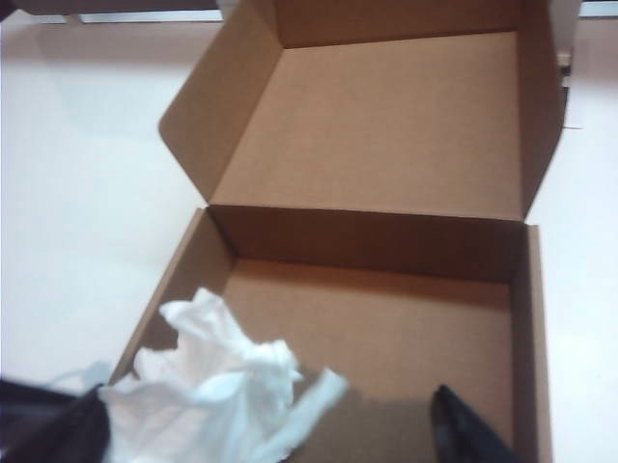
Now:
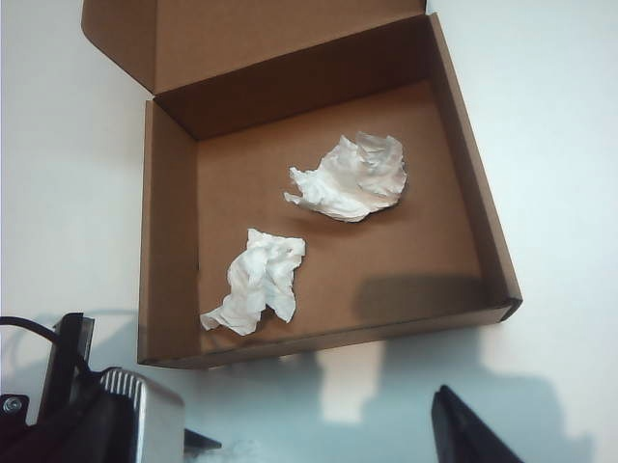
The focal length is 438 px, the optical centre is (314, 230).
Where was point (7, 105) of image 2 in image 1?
out of view
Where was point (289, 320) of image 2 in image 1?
out of view
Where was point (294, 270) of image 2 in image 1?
out of view
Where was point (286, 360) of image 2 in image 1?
out of view
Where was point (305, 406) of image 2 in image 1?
out of view
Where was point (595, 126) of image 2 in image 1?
out of view
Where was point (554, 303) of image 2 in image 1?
out of view
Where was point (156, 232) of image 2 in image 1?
out of view
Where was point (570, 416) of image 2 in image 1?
out of view
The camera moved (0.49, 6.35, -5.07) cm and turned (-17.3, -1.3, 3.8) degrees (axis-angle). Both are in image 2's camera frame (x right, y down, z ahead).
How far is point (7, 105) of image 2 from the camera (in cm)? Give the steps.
Same point in image 1: out of view, so can't triangulate
Depth ≈ 45.4 cm
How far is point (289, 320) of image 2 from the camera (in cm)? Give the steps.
Same point in image 1: out of view, so can't triangulate
Depth ≈ 28.8 cm
